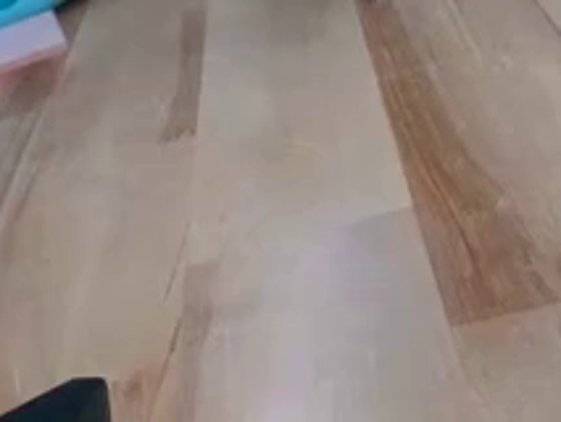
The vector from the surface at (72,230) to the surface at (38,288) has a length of 40 millimetres.
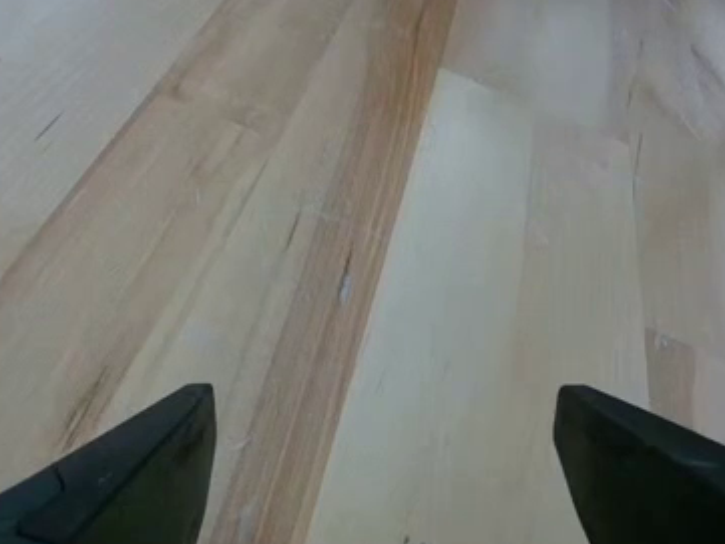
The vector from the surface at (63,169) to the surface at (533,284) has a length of 154 millimetres.
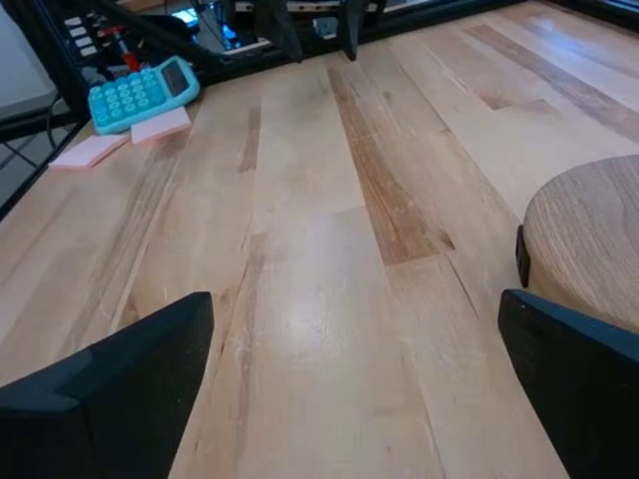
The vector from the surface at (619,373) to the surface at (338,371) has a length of 174 millimetres.
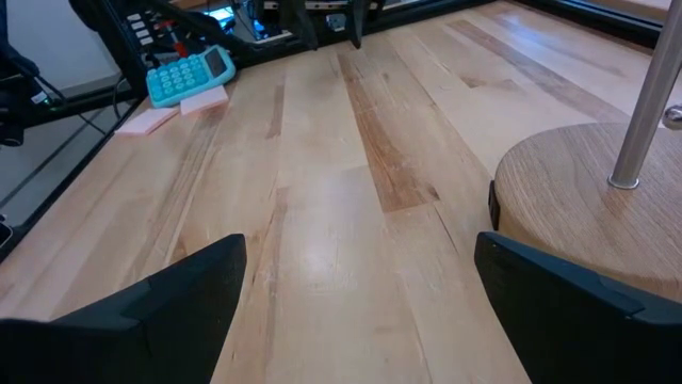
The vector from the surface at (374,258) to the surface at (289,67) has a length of 498 millimetres.
